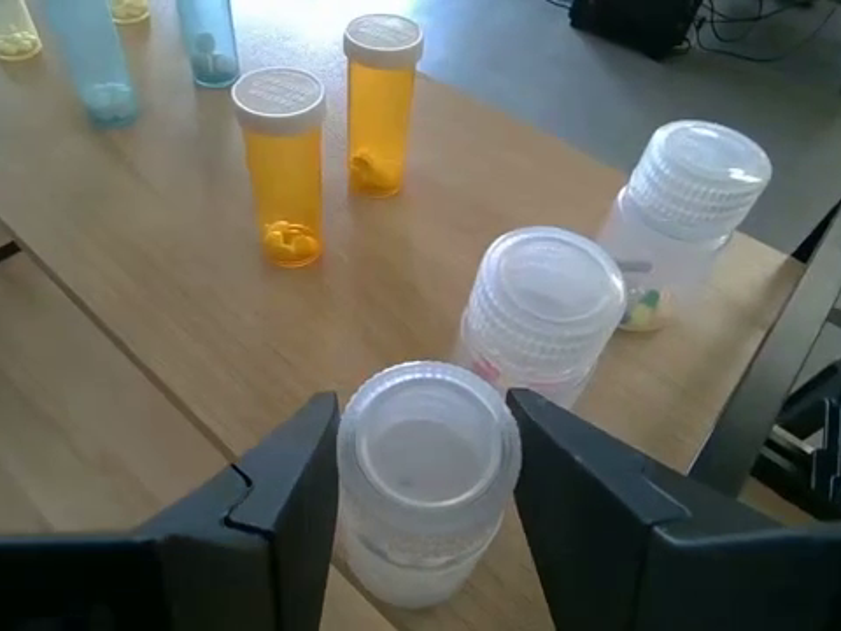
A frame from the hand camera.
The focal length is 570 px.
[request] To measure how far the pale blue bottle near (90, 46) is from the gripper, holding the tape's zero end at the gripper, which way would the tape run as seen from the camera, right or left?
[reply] left
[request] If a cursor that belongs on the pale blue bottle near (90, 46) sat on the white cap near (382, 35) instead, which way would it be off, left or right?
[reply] right
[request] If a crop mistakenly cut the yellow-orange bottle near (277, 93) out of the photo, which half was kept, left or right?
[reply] right
